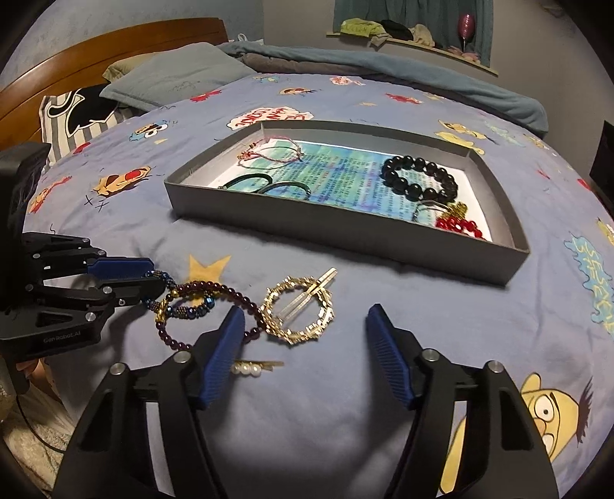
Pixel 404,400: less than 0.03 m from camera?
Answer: No.
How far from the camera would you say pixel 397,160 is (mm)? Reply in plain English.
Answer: Relative to the camera, pixel 397,160 sits at a depth of 236 mm.
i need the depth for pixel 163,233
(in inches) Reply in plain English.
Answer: The camera is separated from pixel 163,233 by 7.2 in.
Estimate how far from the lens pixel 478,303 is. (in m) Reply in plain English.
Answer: Relative to the camera, pixel 478,303 sits at a depth of 0.117 m.
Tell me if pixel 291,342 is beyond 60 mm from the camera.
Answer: Yes.
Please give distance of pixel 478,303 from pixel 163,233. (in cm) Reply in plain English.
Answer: The direct distance between pixel 478,303 and pixel 163,233 works out to 24.8 cm.
